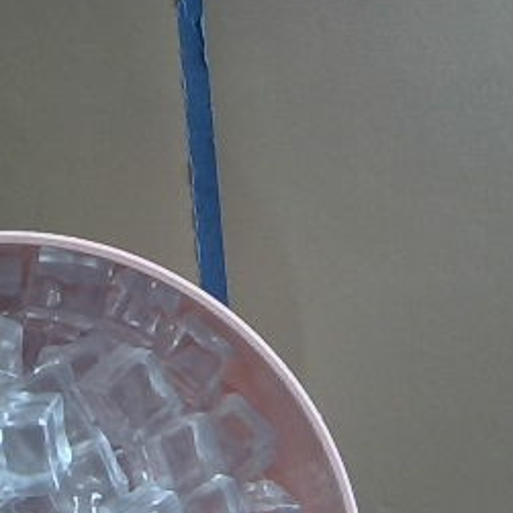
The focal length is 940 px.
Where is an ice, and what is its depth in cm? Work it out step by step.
Position in the image: (27, 440)
Edge pixels: (19, 394), (33, 493)
Size in pixels = √((33 - 19)² + (493 - 394)²) = 100 px
True size ≈ 2.9 cm
Depth = focal length × true size / size in pixels = 940 × 2.9 / 100 = 27.3 cm
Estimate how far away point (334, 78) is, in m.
0.357
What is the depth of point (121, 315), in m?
0.297
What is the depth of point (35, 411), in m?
0.285
